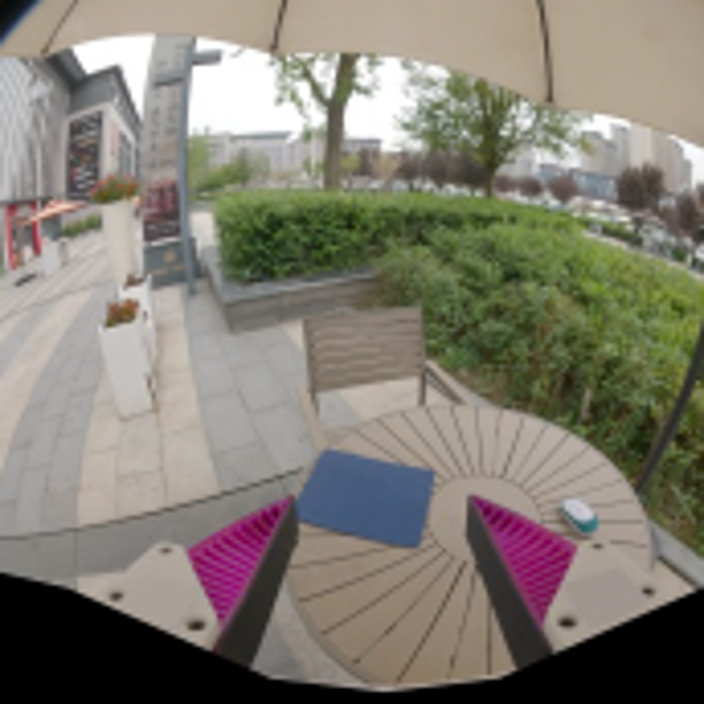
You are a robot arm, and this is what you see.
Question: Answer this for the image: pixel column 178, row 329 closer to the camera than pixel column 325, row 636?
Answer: Nope.

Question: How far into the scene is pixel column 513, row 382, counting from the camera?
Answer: 2.17 meters.

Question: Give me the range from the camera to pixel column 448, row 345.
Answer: 2.65 meters.

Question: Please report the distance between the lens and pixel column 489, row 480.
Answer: 0.71 meters.

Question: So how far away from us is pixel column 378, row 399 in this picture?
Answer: 2.30 meters.

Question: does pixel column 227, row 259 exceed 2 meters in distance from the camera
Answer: Yep.

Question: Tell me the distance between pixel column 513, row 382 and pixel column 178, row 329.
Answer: 3.07 meters.

